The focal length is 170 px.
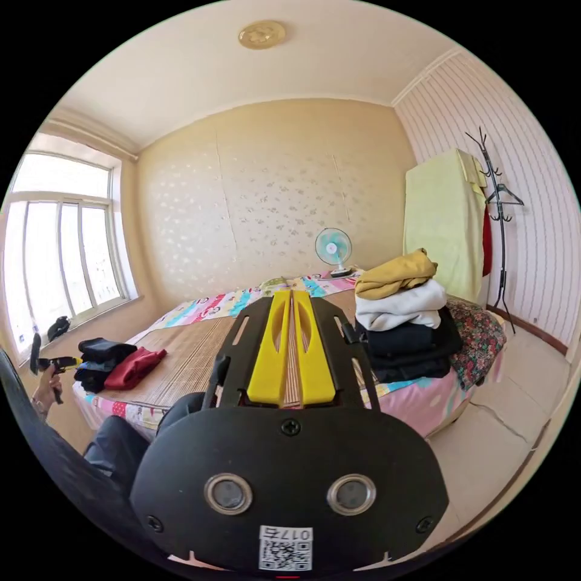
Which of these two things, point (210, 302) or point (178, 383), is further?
point (210, 302)

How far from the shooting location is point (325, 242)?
1.587 meters

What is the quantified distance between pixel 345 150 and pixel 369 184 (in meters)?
0.466

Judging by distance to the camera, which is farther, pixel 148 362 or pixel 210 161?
pixel 210 161

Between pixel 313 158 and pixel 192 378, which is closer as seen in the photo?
pixel 192 378

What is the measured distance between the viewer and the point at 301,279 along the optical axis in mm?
1776

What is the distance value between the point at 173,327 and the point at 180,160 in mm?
1890

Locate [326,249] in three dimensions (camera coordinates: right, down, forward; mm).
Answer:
(341, -471, 1615)

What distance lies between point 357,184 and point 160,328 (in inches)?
96.87

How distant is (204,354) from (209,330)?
30.0 centimetres

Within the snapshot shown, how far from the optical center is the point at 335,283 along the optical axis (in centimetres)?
148.8

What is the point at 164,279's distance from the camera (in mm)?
1849

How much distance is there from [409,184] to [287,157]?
1.407 metres

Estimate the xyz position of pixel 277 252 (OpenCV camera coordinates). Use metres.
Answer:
(-0.152, -0.476, 1.766)

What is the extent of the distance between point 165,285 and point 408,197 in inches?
125.76

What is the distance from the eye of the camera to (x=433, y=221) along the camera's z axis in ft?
4.145

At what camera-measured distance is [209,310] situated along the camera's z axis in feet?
4.885

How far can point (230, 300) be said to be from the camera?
163.5cm

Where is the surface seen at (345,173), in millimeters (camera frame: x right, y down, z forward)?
(566, -1299, 1479)

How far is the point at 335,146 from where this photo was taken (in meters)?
1.367

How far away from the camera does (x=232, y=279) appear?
6.121 ft
